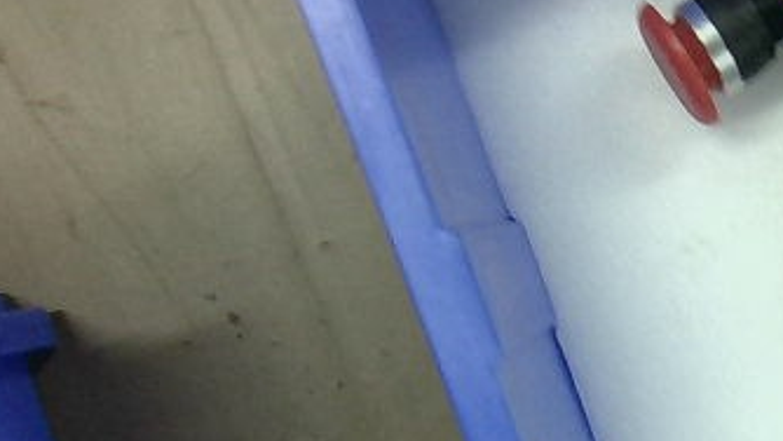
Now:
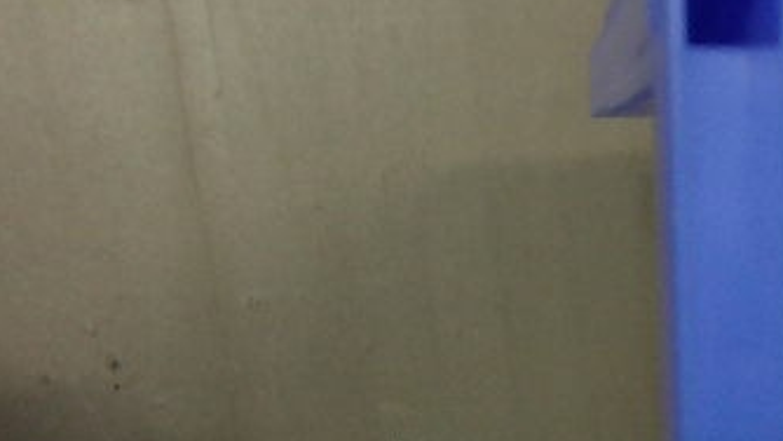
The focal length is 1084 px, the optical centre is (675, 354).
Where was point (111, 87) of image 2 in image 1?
[180, 105]
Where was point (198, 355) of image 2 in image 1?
[293, 296]
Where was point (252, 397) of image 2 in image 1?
[341, 320]
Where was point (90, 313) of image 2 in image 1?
[207, 283]
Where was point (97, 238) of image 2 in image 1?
[198, 223]
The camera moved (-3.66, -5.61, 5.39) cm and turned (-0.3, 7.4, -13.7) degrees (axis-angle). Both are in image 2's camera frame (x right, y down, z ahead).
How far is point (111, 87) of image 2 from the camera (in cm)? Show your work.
Match in image 1: (180, 105)
Lens distortion: small
Without the rotation = (180, 105) rotated by (0.3, -7.4, 13.7) degrees = (81, -53)
Disparity in y = -53 - 87 = -140 px
Pixels from centre = -53 - 354 = -407 px
Depth = (focal length · move down - pixels from centre · move ahead) / disparity = (1084 · (-5.61) - (-407) · 5.39) / (-140) = (-6081.24 - (-2193.73)) / (-140) = -3887.51 / (-140) = 27.8 cm
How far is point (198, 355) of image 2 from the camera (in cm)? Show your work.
Match in image 1: (293, 296)
Lens distortion: small
Without the rotation = (293, 296) rotated by (0.3, -7.4, 13.7) degrees = (156, 176)
Disparity in y = 176 - 355 = -179 px
Pixels from centre = 176 - 354 = -178 px
Depth = (focal length · move down - pixels from centre · move ahead) / disparity = (1084 · (-5.61) - (-178) · 5.39) / (-179) = (-6081.24 - (-959.42)) / (-179) = -5121.82 / (-179) = 28.6 cm
